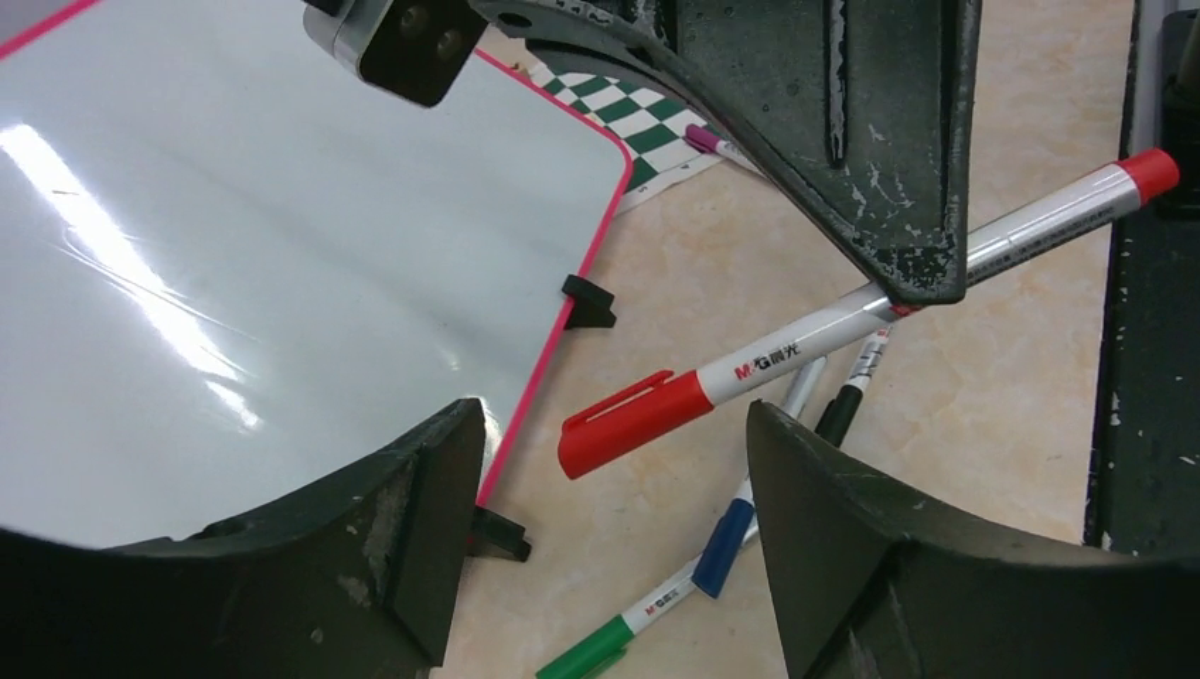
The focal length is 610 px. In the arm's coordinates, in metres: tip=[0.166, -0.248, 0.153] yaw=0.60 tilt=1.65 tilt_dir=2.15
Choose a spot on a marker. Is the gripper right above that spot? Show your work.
Marker: at (660, 403)
Going straight down, the gripper lands at: (610, 418)
Gap right in the picture ≈ 0.013 m
Gap up in the picture ≈ -0.002 m
Picture right, in the arm's axes = (cos(yaw), sin(yaw)) = (cos(0.60), sin(0.60)) = (0.825, 0.565)
Picture up, in the arm's axes = (-sin(yaw), cos(yaw)) = (-0.565, 0.825)
Move = gap right × picture right + gap up × picture up = 0.013 × (0.825, 0.565) + (-0.002) × (-0.565, 0.825) = (0.012, 0.006) m
New position = tip + move = (0.166, -0.248) + (0.012, 0.006) = (0.178, -0.242) m
Length of the move = √(0.012² + 0.006²) = 0.013 m
Lined up (within 0.02 m)? 0.013 < 0.02, so yes
